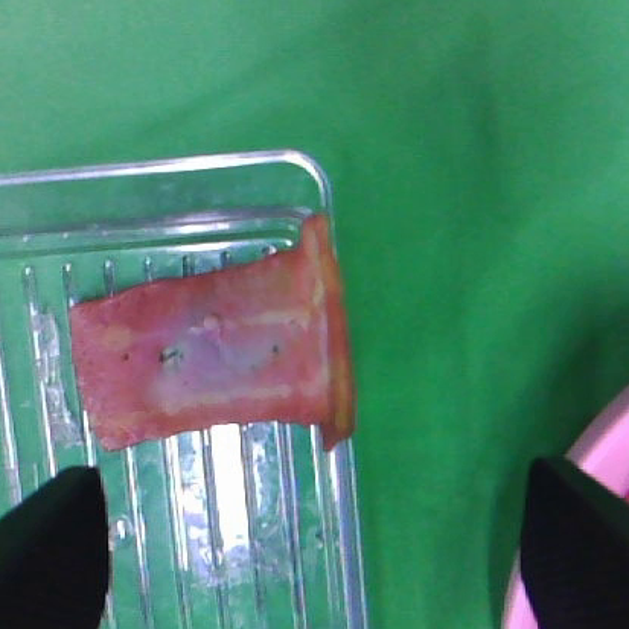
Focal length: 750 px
Does the TCP fall short of the tray at (235, 614) after 4.8 cm along its heading? (yes/no) yes
Which way and how far, horizontally and vertically, to line the fingers up with the tray at (235, 614)? Give it in cm. 2 cm left and 8 cm down
